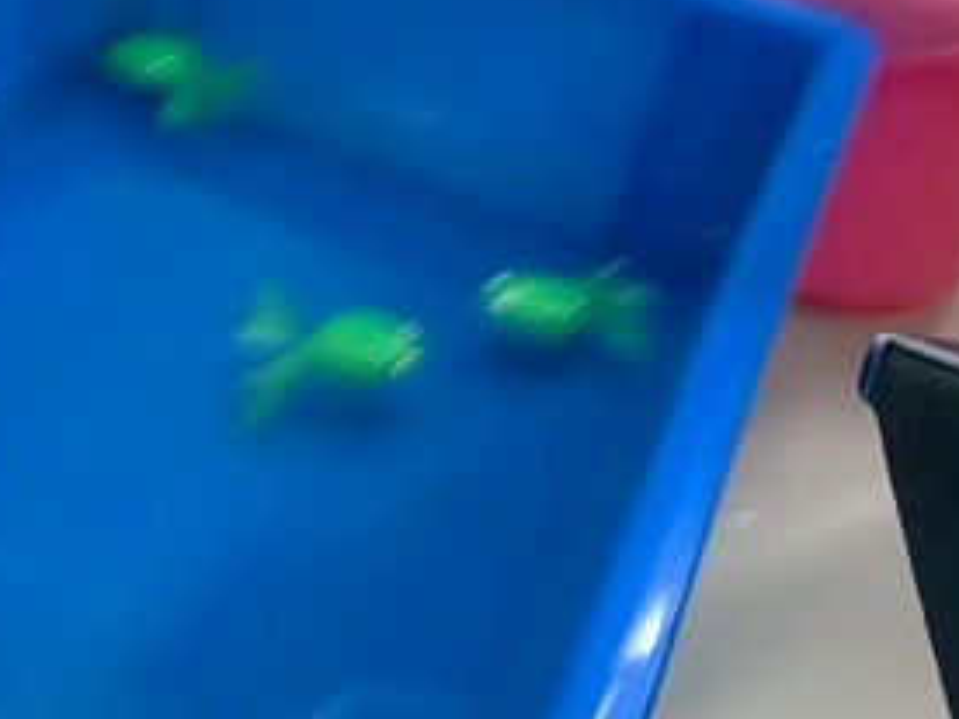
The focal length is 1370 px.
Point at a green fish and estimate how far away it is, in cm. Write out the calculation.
Pixel: (540, 307)
Endpoints: (485, 294), (643, 313)
Apparent span = √((643 - 485)² + (313 - 294)²) = 159 px
Physical span ≈ 3.5 cm
Depth = focal length × physical span / apparent span = 1370 × 3.5 / 159 = 30.2 cm
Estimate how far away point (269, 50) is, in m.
0.310
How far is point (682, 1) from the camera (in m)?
0.274
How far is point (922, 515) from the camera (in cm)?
9.1
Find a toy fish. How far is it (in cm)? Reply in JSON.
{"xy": [363, 349], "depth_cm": 27.5}
